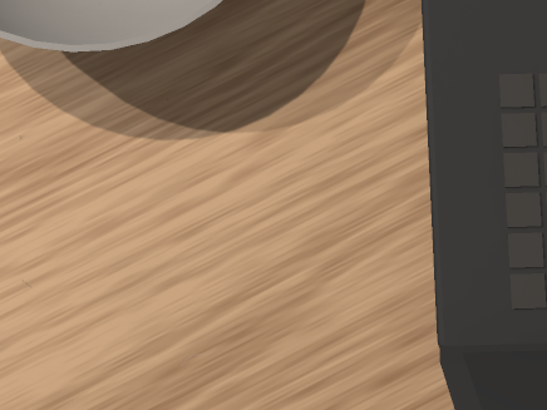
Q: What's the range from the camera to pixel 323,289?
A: approx. 67 centimeters
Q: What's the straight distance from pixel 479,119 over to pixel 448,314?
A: approx. 9 centimeters
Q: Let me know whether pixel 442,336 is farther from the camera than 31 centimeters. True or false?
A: true
